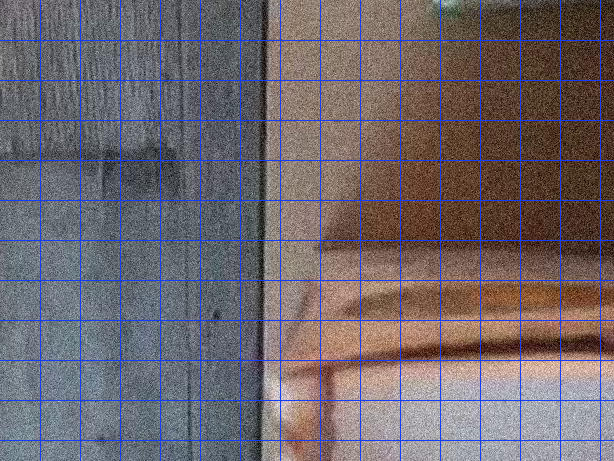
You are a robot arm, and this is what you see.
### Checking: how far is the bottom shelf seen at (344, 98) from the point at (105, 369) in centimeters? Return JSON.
{"result_cm": 12.2}

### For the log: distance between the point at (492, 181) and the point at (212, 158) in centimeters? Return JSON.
{"result_cm": 10.4}

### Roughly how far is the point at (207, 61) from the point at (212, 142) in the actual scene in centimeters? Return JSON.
{"result_cm": 2.3}

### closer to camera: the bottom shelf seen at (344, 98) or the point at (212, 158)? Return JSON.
{"result": "bottom shelf seen at (344, 98)"}

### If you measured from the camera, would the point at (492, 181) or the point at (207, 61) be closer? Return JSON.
{"result": "point at (492, 181)"}

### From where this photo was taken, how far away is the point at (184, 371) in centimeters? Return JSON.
{"result_cm": 39.1}

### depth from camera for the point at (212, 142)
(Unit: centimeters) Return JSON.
{"result_cm": 39.1}

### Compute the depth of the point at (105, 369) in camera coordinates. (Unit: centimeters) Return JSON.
{"result_cm": 39.0}

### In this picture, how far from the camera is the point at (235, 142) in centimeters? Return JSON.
{"result_cm": 39.1}

